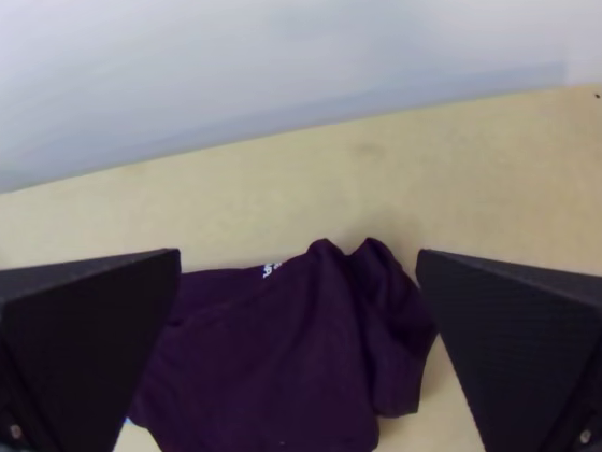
> Guess how far the spot at pixel (219,28) is from the lens. Use m. Roughly is fine.
0.36
> Estimate the camera's range to the spot at pixel (540,59). Use m. Roughly is fine.
0.39
> What's the range from the camera to the spot at pixel (382,187)? Use m. Roughly is fine.
0.35
> Distance from camera to the spot at pixel (199,393): does it exceed 0.15 meters? (Y/N)
Y
> Seen from the camera, which is farther off, the spot at pixel (495,179) or the spot at pixel (213,72)?
spot at pixel (213,72)
> is the camera less than 0.95 meters away from the spot at pixel (105,94)
(Y/N)
Y
